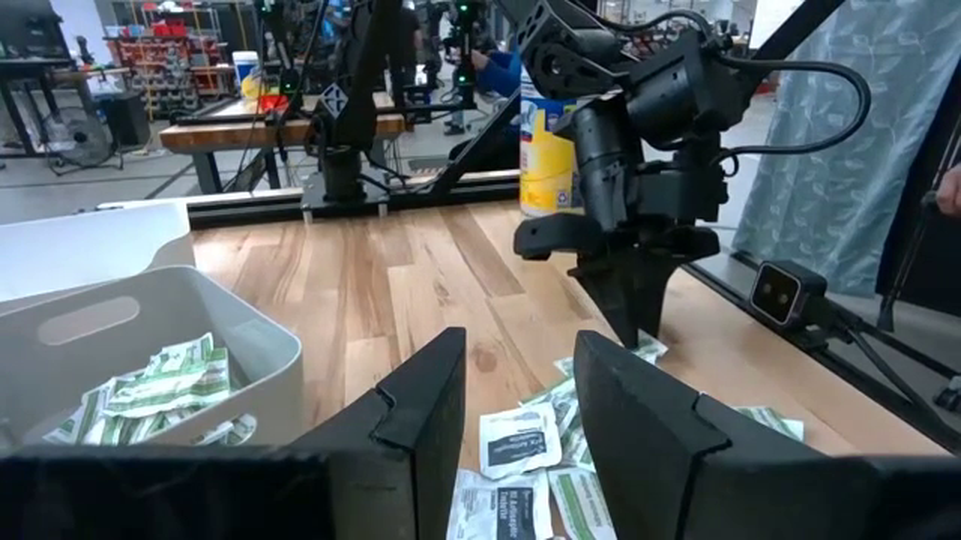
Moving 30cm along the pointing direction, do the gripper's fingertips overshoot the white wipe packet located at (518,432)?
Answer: Yes
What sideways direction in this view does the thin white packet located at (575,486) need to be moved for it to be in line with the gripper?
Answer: Left
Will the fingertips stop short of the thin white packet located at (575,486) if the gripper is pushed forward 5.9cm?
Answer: Yes
